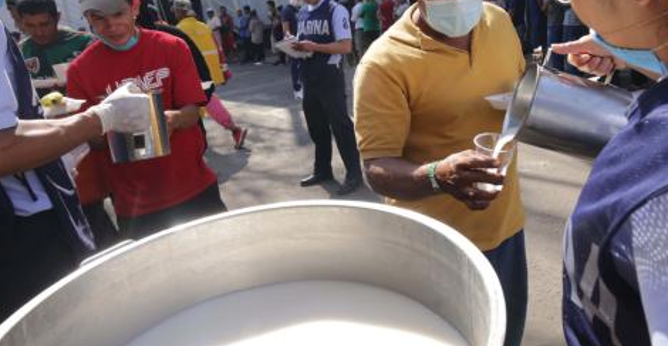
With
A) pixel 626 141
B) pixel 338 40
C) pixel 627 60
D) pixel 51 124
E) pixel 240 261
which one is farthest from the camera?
pixel 338 40

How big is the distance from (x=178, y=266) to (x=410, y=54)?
0.88m

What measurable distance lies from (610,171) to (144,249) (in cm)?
84

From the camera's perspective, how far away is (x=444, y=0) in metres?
1.61

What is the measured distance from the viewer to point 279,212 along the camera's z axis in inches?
45.9

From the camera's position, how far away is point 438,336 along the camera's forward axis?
102 cm

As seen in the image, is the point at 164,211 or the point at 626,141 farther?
the point at 164,211

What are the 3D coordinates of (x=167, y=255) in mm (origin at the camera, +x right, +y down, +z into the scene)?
(-323, 159, 1115)

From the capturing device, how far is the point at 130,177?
2.37 metres

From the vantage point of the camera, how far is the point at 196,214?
8.14ft

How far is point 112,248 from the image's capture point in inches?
43.0

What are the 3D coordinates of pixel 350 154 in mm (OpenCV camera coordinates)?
(151, -165, 4782)

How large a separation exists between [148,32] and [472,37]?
1.50 meters

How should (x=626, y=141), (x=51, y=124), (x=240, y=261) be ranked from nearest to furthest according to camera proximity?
(x=626, y=141) < (x=240, y=261) < (x=51, y=124)

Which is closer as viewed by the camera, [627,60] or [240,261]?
[627,60]

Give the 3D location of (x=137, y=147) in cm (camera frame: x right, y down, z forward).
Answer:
(-68, -9, 198)

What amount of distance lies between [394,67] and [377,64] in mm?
51

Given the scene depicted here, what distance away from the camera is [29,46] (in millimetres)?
3741

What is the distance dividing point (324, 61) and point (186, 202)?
263cm

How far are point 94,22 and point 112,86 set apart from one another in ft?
0.92

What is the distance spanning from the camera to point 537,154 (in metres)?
4.76

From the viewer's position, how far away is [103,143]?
2.37m
